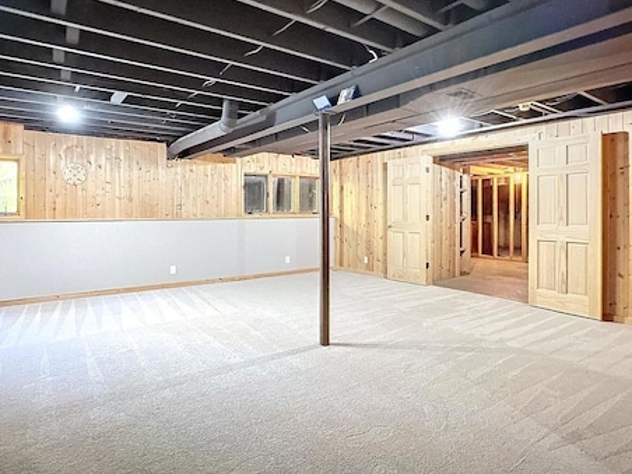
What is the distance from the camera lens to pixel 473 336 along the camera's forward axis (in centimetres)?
397

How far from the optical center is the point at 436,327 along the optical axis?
4.24 metres

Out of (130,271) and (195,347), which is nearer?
(195,347)

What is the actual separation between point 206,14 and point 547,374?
3383 millimetres

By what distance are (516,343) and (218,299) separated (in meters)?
3.53

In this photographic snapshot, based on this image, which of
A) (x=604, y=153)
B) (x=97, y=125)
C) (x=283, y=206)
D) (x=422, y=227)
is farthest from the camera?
(x=283, y=206)

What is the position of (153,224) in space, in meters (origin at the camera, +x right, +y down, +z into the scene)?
(-2.48, -0.21, 6.11)

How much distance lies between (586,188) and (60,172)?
6899 mm

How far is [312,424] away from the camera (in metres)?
2.40

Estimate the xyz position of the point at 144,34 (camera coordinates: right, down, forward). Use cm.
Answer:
(-113, -134, 253)

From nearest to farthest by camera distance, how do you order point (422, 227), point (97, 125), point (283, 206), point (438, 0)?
1. point (438, 0)
2. point (97, 125)
3. point (422, 227)
4. point (283, 206)

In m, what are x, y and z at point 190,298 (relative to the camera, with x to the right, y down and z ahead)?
(-1.70, 0.81, 5.56)

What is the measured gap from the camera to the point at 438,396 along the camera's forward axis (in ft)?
8.99

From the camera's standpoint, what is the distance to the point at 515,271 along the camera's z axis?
7929 mm

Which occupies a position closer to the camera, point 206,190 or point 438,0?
point 438,0

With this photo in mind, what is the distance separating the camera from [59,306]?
504cm

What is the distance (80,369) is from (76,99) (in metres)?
2.74

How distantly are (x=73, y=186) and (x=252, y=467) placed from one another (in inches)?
214

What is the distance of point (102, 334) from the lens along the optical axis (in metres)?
3.97

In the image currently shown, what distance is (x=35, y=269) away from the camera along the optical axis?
5.21 m

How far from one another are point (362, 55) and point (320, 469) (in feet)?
8.86

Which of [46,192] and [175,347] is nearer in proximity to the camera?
[175,347]

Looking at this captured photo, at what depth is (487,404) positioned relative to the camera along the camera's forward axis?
8.66ft
